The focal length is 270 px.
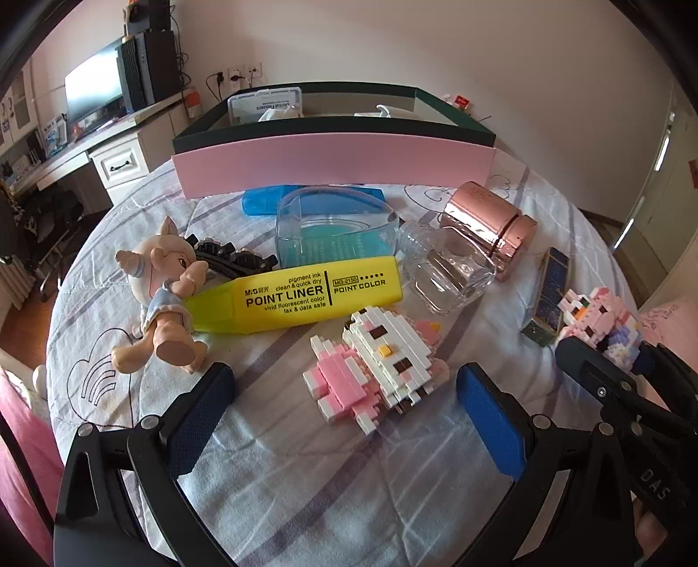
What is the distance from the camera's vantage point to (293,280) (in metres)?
0.113

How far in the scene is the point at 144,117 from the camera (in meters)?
0.638

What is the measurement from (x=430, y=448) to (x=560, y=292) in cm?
12.2

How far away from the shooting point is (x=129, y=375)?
99 mm

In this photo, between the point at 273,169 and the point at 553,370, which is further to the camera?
the point at 273,169

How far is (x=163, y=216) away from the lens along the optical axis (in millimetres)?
184

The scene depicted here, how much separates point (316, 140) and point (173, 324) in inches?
6.44

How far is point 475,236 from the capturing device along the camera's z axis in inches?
5.55

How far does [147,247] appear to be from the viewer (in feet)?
0.335

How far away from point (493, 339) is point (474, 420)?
2.04 inches

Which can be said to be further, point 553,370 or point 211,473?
point 553,370

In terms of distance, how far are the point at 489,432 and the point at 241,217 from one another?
19.3cm

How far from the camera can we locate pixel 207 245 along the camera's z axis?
5.74 inches

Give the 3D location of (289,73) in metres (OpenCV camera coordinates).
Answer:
(-0.261, -1.025, 0.967)

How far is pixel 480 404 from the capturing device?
0.083 meters

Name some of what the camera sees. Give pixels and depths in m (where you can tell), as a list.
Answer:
- pig doll (162,297): 0.093 m
- pink storage box (332,162): 0.198 m
- clear jar (445,271)
- rose-gold tin (489,227): 0.133 m
- blue box (550,301): 0.122 m
- clear case (336,231)

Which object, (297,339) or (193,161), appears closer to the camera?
(297,339)

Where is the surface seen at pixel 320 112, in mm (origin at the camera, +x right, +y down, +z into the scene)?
(-35, -268, 349)
